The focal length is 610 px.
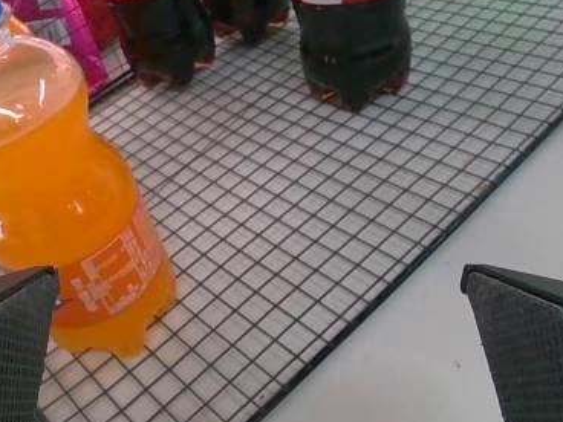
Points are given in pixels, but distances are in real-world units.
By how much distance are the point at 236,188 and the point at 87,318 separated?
0.116 m

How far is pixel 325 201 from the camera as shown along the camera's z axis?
0.293 m

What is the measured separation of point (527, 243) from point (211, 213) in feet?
0.462

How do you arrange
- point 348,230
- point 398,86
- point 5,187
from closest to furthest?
1. point 5,187
2. point 348,230
3. point 398,86

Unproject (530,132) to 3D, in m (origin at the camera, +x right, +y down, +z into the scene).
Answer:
(0.117, -0.037, 0.304)

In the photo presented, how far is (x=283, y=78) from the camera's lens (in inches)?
14.90

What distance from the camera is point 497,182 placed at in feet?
0.918

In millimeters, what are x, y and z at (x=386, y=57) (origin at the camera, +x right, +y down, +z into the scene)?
(53, -79, 324)

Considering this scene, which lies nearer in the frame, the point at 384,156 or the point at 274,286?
the point at 274,286

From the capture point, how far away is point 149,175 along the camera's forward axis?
333mm

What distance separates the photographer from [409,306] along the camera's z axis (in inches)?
9.48

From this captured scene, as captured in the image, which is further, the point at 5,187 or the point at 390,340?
the point at 390,340

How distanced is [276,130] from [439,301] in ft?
0.474

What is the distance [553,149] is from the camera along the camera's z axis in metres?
0.292

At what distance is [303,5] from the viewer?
0.307 meters

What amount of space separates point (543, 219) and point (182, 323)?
155 millimetres

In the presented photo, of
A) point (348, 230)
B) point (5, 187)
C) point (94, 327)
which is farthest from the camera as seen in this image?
point (348, 230)

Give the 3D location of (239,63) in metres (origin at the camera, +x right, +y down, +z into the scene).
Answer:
(-0.028, -0.097, 0.400)

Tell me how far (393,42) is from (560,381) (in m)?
0.264

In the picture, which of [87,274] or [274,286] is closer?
[87,274]

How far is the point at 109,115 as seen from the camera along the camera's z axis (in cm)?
38.4

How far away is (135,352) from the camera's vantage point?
0.245 m

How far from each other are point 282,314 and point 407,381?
0.188 ft
